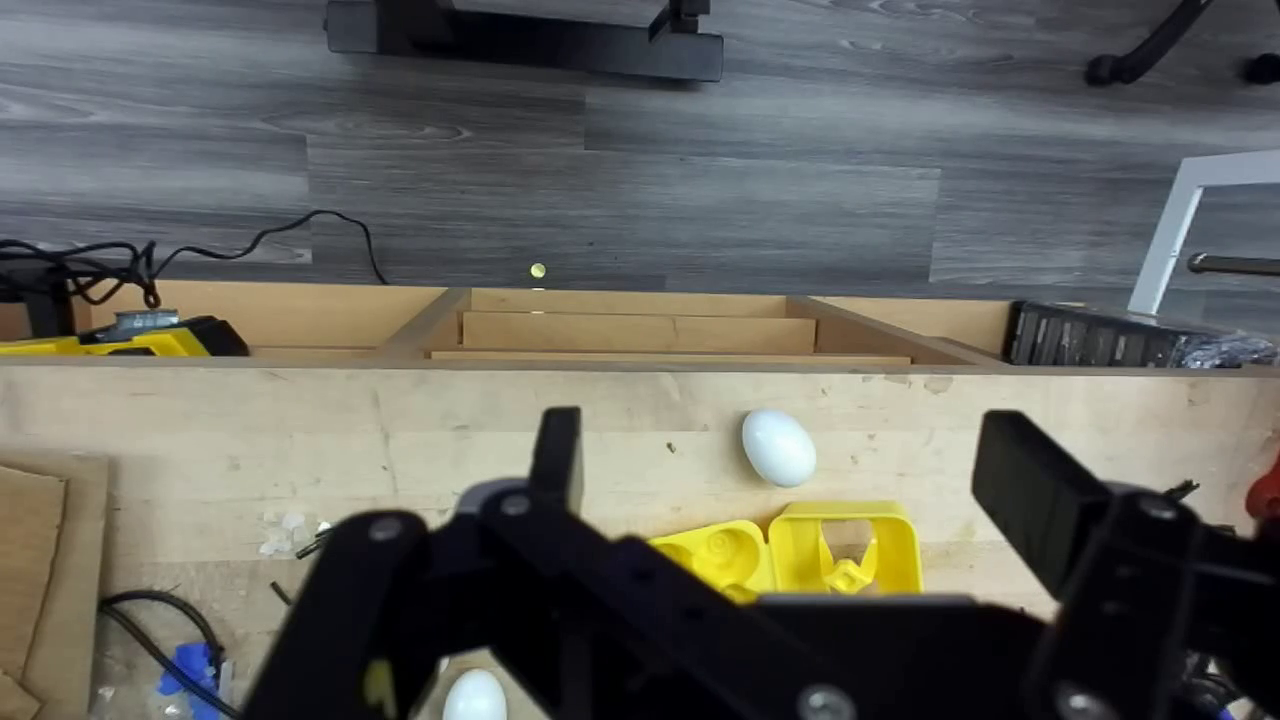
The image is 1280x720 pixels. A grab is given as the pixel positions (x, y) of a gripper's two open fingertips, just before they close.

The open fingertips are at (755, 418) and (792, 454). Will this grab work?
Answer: No

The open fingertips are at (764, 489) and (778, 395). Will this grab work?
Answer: Yes

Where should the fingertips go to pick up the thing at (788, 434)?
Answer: [[741, 474], [801, 408]]

